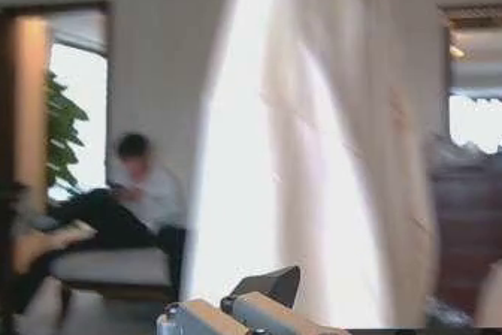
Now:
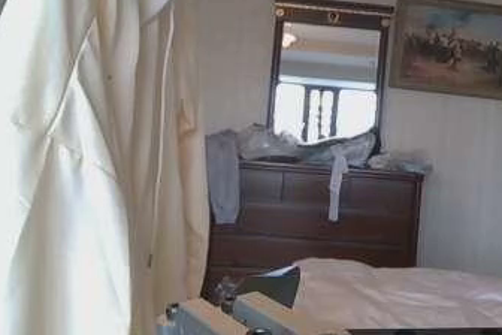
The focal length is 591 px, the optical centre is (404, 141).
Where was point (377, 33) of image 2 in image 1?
out of view
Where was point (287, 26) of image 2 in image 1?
[455, 37]
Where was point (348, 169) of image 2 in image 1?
out of view
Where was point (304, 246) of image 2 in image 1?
[499, 254]
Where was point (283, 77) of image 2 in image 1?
[456, 89]
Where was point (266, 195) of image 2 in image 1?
[456, 206]
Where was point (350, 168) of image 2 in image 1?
out of view
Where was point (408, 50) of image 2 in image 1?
out of view
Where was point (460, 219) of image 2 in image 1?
out of view
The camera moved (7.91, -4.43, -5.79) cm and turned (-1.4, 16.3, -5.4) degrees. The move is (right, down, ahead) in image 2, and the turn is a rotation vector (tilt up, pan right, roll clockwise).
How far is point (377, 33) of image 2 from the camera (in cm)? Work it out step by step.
In image 1: out of view, so can't triangulate
Estimated depth ≈ 376.2 cm
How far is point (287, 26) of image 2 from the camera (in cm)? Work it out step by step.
In image 1: (455, 37)
Lens distortion: small
Corrected for the turn = (455, 37) rotated by (1.4, -16.3, 5.4) degrees = (296, 18)
Shift in x = 296 - 287 = 9 px, too small to triangulate
Estimated depth ≈ 369.2 cm
